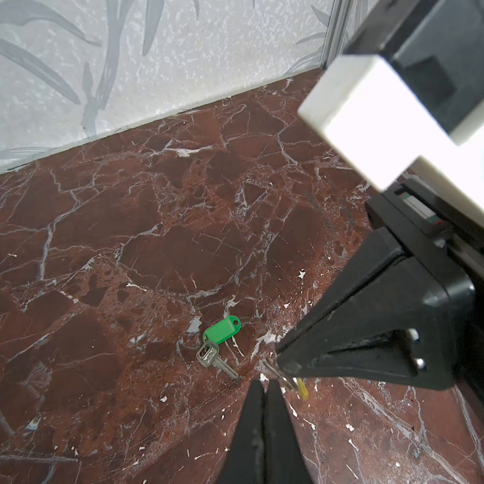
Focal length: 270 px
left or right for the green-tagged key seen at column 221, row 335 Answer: Left.
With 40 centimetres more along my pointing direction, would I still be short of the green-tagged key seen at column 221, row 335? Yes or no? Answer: No.
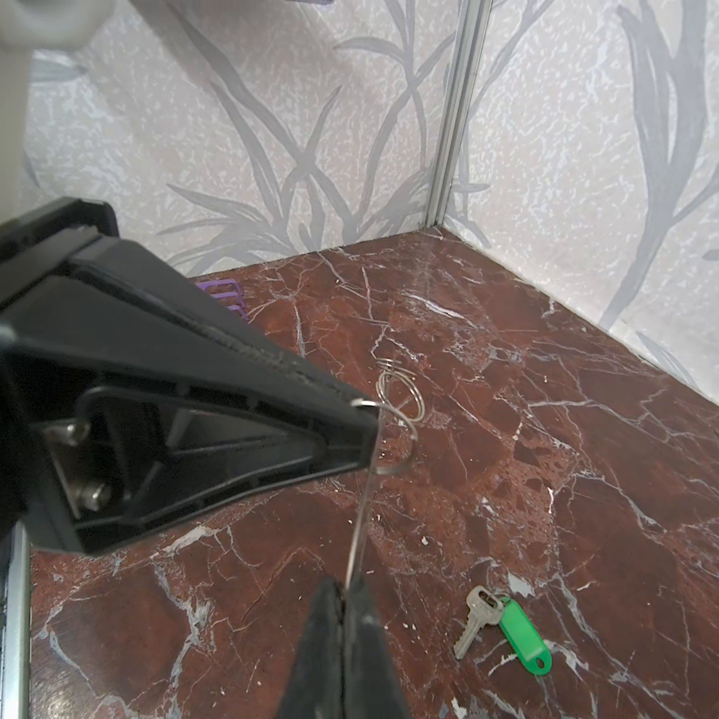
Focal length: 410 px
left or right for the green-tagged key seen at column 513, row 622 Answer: Right.
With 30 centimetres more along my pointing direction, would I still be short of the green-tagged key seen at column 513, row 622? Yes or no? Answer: No.
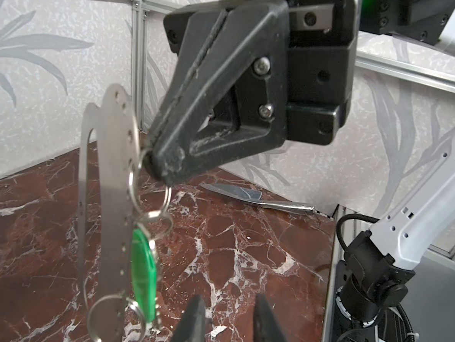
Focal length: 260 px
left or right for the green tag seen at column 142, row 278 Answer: Left.
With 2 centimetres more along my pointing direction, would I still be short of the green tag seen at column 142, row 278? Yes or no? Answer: No.
